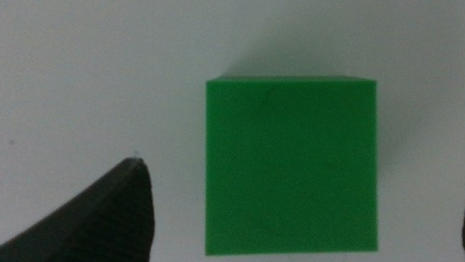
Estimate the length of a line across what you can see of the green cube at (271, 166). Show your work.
True span ≈ 4.9 cm
Endpoints: (206, 166), (376, 166)
Span in the image = 376 − 206 = 170 px
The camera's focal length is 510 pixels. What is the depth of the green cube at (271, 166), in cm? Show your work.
Depth = focal length × true span ÷ span in the image = 510 × 4.9 ÷ 170 = 14.7 cm
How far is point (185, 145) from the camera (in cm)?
19.1
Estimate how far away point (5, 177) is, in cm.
18.6
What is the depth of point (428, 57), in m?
0.198
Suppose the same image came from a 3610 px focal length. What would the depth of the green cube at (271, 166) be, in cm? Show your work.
Depth = focal length × true span ÷ span in the image = 3610 × 4.9 ÷ 170 = 104.1 cm
